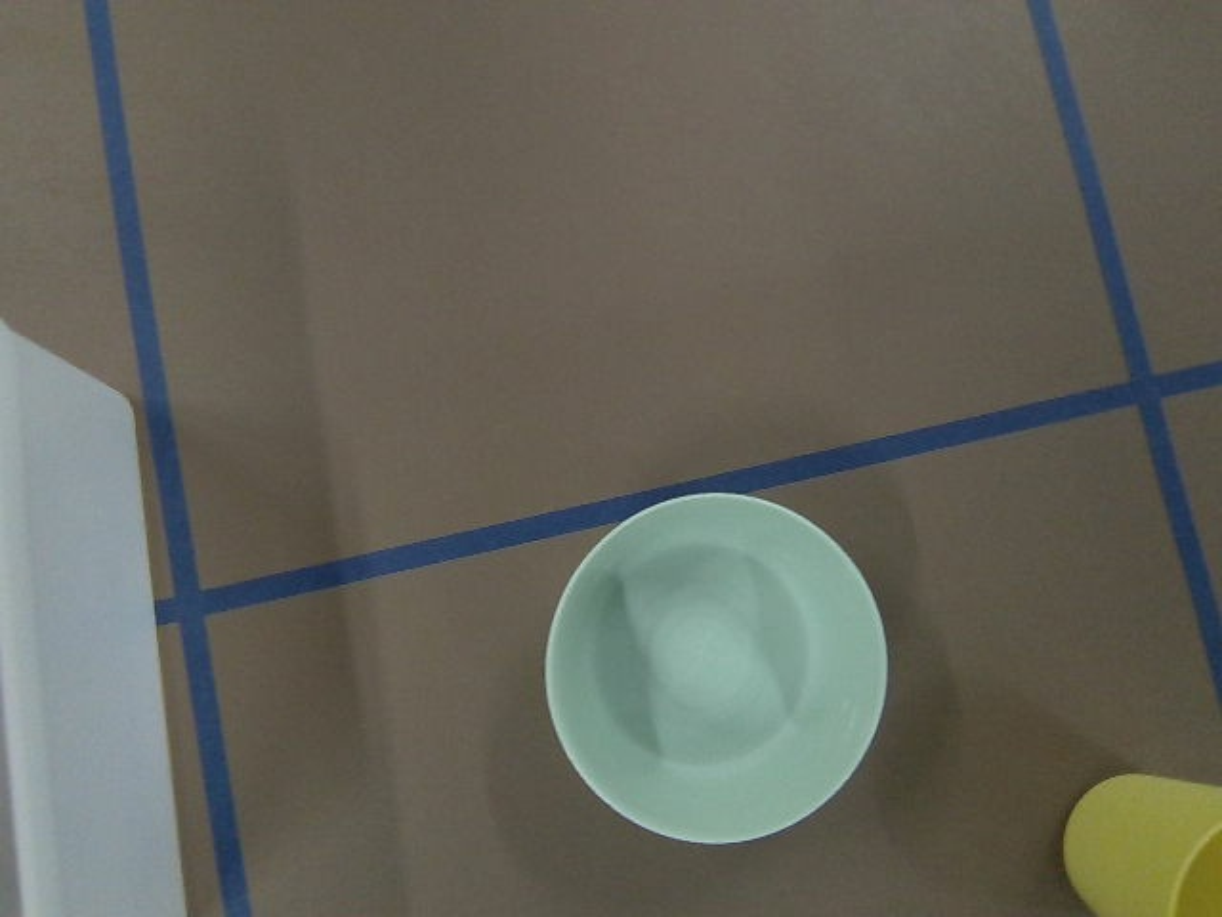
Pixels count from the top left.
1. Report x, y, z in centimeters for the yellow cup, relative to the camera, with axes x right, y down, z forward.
(17.9, 12.5, 29.7)
